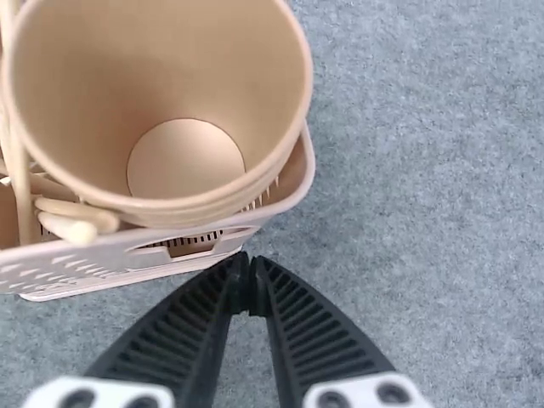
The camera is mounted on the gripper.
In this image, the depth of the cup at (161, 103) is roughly 17 cm.
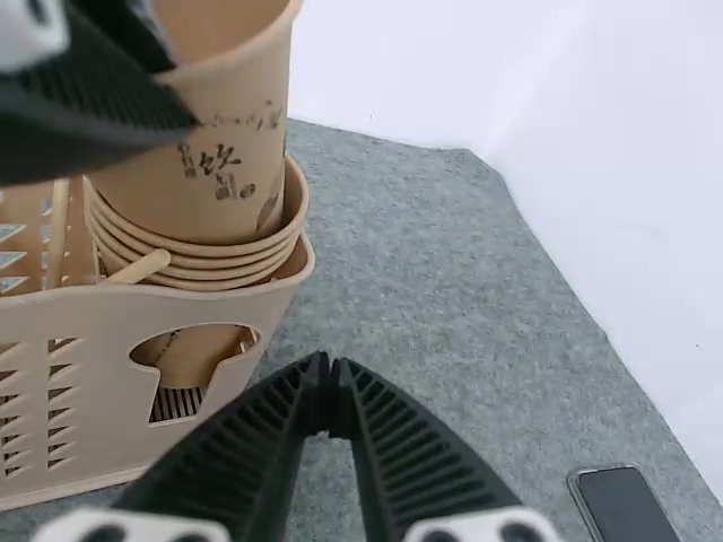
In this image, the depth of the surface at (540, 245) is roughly 60 cm.
